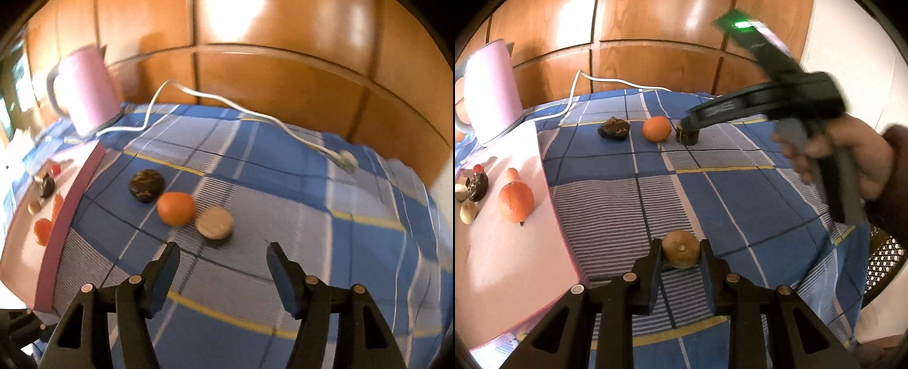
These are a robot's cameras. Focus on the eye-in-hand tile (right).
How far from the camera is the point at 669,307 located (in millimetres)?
97

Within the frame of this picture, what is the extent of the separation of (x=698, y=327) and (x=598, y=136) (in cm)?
26.0

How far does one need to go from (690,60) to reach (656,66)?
0.103 m

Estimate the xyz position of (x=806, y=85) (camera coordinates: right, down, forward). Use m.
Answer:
(0.080, -0.071, 0.071)

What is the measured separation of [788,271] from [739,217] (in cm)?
7.2

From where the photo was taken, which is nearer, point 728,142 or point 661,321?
point 661,321

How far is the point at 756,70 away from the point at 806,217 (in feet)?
1.869

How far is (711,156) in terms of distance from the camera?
0.765ft

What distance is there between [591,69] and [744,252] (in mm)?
535

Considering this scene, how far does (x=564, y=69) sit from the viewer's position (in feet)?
0.974

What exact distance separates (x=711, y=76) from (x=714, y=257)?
559 mm

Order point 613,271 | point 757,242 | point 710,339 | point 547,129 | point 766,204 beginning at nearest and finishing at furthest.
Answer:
point 710,339, point 613,271, point 757,242, point 766,204, point 547,129

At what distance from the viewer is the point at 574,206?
14.0 cm

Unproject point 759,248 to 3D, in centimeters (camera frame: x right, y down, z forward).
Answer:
(7.0, 4.5, 13.7)

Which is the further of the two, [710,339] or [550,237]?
[550,237]

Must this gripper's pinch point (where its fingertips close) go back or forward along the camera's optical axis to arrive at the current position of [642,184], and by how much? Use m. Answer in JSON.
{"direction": "forward", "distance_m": 0.044}

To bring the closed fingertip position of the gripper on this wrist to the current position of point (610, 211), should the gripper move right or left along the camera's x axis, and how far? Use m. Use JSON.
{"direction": "left", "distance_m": 0.060}

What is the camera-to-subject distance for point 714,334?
0.087m

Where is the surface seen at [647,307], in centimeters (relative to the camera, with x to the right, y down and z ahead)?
(-1.3, 4.6, 6.1)

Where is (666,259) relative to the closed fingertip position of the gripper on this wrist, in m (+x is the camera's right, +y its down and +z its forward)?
(-0.008, 0.005, -0.023)

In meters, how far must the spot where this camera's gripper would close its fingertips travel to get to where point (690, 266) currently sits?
0.025

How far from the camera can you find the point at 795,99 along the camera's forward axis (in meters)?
0.077

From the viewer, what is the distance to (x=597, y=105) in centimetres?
31.7

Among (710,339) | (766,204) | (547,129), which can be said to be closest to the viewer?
(710,339)

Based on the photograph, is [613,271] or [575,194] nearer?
[613,271]

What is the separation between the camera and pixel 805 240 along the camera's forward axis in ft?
0.489

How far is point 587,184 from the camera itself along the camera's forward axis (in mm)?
160
